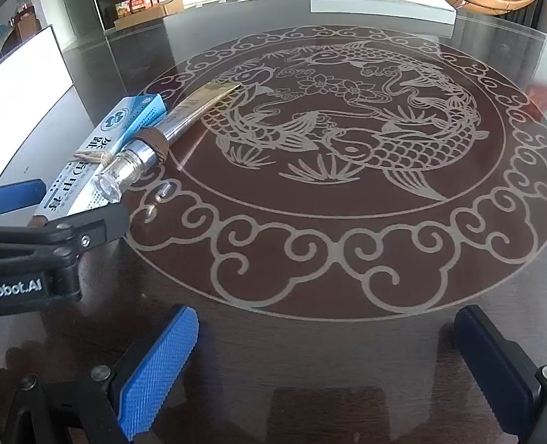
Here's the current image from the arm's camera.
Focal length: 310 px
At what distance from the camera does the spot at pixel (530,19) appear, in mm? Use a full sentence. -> Looking through the camera, the spot at pixel (530,19) is about 1253 mm away.
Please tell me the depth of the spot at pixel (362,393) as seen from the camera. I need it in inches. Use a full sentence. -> Relative to the camera, the spot at pixel (362,393) sits at a depth of 3.8 in.
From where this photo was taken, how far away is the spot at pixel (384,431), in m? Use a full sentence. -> The spot at pixel (384,431) has a depth from the camera of 0.085 m.
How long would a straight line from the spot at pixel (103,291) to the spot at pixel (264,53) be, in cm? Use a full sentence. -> Measured in 3D, the distance from the spot at pixel (103,291) to the spot at pixel (264,53) is 25.1 cm.
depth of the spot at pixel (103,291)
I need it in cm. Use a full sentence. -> The spot at pixel (103,291) sits 13.7 cm from the camera.
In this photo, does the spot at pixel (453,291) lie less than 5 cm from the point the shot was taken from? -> No.
